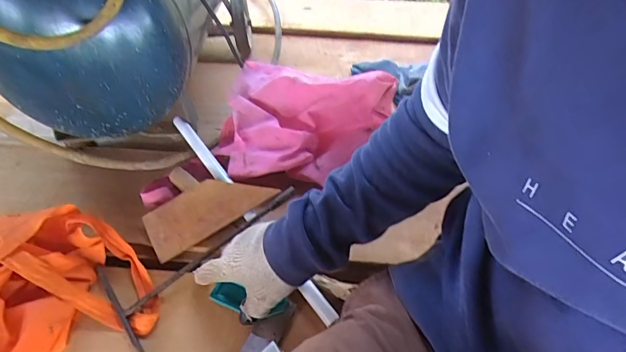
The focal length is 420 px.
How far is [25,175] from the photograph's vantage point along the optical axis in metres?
0.731

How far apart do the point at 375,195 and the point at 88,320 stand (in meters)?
0.409

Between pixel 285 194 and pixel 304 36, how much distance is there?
0.670 meters

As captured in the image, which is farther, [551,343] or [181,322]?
[181,322]

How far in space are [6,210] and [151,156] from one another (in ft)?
0.811

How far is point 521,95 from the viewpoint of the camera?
0.230 m

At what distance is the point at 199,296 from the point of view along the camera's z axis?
569 mm

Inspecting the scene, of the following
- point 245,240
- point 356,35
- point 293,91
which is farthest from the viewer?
point 356,35

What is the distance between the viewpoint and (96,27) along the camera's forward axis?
527 millimetres

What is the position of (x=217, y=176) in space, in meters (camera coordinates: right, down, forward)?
(-0.152, 0.000, 0.669)

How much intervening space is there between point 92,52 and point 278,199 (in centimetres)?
32.0

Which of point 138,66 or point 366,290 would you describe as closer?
point 366,290

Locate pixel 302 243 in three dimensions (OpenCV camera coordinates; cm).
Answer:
(-1.1, 7.6, 47.3)

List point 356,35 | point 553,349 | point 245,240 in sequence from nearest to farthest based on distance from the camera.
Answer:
1. point 553,349
2. point 245,240
3. point 356,35

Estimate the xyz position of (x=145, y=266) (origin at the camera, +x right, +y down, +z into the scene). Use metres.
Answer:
(-0.242, 0.130, 0.607)

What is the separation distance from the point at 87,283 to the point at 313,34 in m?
0.851

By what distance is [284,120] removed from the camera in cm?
72.3

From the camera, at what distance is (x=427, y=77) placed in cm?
38.7

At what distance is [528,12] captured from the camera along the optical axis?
0.213 metres

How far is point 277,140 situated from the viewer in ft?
2.219

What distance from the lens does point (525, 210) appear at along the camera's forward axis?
0.249m

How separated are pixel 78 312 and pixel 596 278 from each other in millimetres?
571

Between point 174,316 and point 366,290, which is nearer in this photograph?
point 366,290
